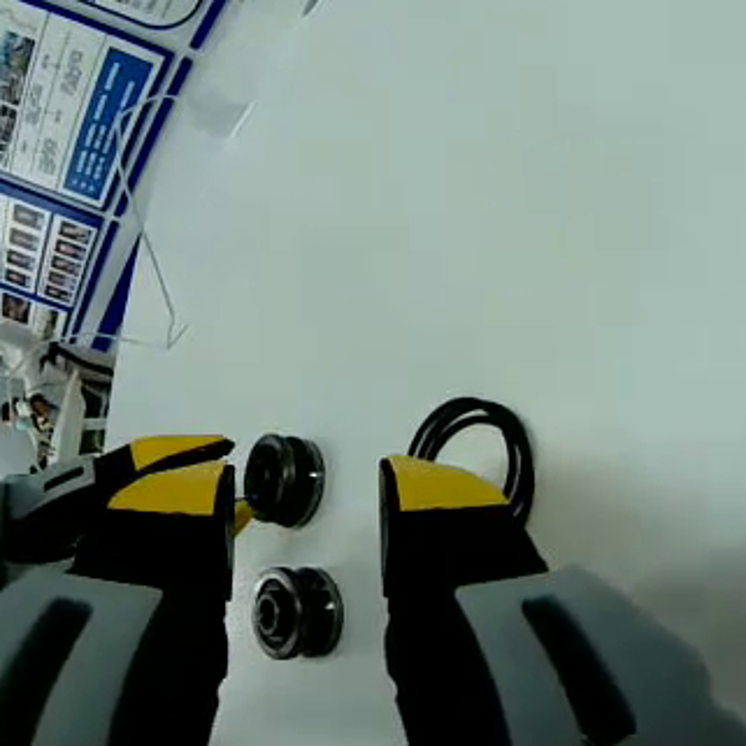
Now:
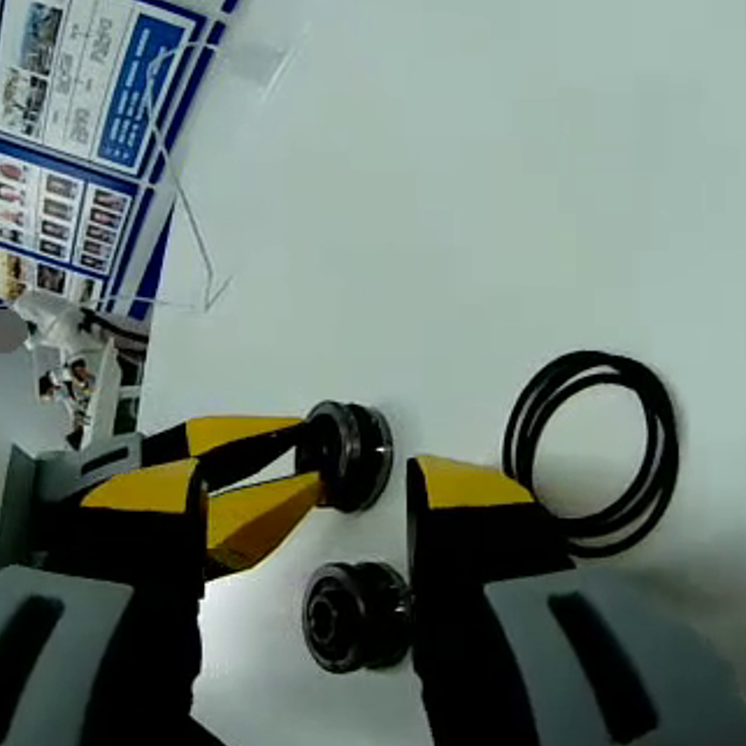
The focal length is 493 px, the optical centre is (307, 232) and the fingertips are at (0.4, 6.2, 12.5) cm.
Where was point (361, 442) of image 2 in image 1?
[296, 469]
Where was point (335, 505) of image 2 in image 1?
[275, 520]
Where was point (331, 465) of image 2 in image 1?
[271, 488]
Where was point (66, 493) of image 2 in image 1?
[29, 510]
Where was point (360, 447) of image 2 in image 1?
[295, 473]
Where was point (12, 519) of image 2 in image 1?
out of view
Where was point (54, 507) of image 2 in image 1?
[20, 524]
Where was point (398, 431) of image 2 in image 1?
[329, 459]
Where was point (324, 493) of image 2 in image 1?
[262, 511]
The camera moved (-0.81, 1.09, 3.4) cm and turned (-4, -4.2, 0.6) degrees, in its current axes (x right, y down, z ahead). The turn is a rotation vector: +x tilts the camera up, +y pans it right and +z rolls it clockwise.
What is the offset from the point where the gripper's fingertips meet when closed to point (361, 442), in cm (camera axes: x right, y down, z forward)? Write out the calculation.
In image 1: (296, 469)
Lens distortion: too large to triangulate
Depth by eye ~ 15.9 cm
Right of the camera ~ 1.9 cm
Down from the camera ~ 7.3 cm
From the fingertips = (right, down, depth) - fingertips = (1.9, 7.3, 15.9) - (0.4, 6.2, 12.5) = (1.5, 1.1, 3.4) cm
Would closing now pinch that exact spot? no
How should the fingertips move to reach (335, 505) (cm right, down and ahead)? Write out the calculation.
In image 1: (275, 520)
Lens distortion: too large to triangulate
Depth by eye ~ 16.0 cm
Right of the camera ~ 1.0 cm
Down from the camera ~ 10.0 cm
From the fingertips = (right, down, depth) - fingertips = (1.0, 10.0, 16.0) - (0.4, 6.2, 12.5) = (0.6, 3.8, 3.5) cm
Would closing now pinch that exact spot? no
